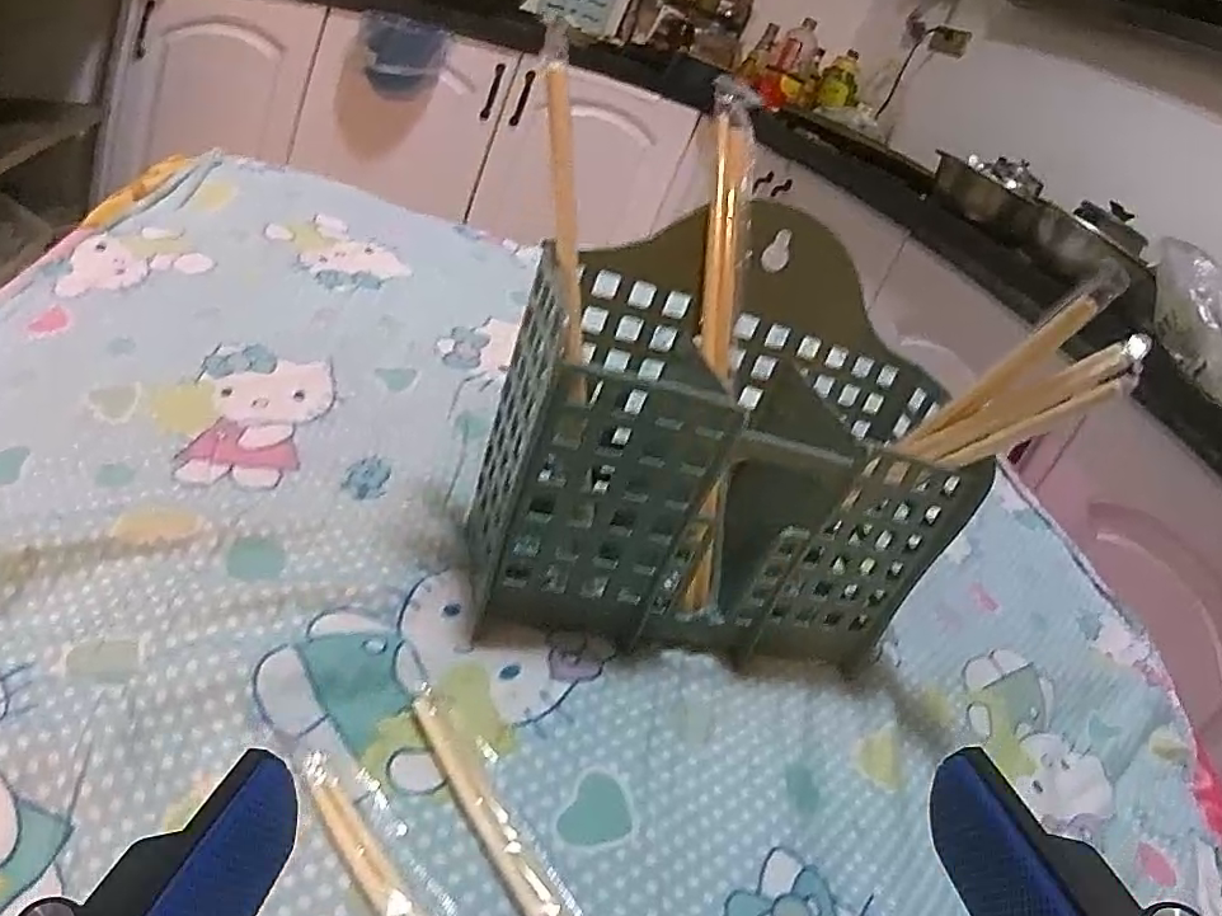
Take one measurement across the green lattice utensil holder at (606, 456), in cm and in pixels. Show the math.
Real span ≈ 17.1 cm
Opposite edges: (703, 647), (784, 207)
Span in pixels = √((784 − 703)² + (647 − 207)²) = 447 px
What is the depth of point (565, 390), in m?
0.222
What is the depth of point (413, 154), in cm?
142.2
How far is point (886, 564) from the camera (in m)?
0.293
